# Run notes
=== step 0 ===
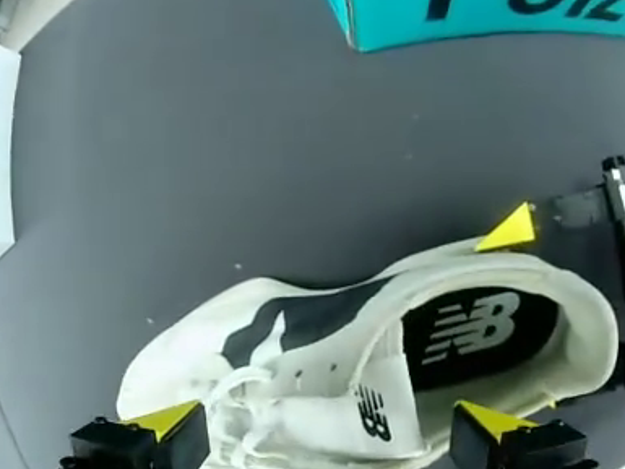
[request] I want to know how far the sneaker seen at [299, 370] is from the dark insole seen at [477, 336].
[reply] It comes to 10.1 centimeters.
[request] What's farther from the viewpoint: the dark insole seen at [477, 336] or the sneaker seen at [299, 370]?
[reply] The dark insole, it's more distant.
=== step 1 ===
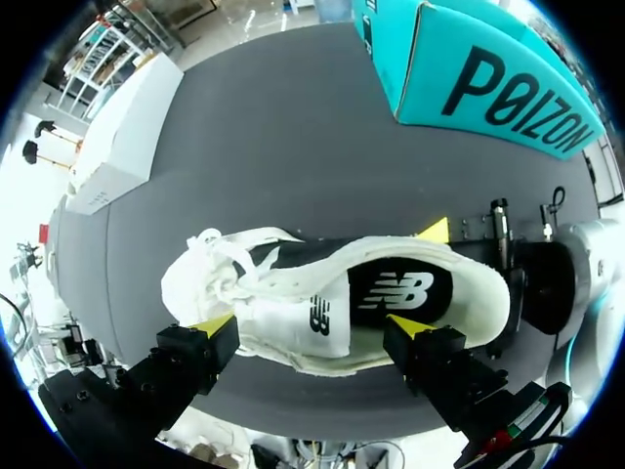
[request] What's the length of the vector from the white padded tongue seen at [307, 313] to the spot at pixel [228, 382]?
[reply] Around 21.0 centimeters, point to point.
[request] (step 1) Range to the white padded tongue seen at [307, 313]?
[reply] The camera is 10.8 centimeters from the white padded tongue seen at [307, 313].
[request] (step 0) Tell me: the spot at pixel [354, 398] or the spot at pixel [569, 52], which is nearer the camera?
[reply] The spot at pixel [354, 398] is in front.
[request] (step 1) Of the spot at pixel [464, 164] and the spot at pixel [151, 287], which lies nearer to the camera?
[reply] Pretty sure it's the spot at pixel [464, 164].
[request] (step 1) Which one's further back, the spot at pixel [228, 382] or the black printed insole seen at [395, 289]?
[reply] I'd go with the spot at pixel [228, 382].
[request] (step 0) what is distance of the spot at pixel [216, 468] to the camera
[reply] The camera is 13.5 centimeters from the spot at pixel [216, 468].
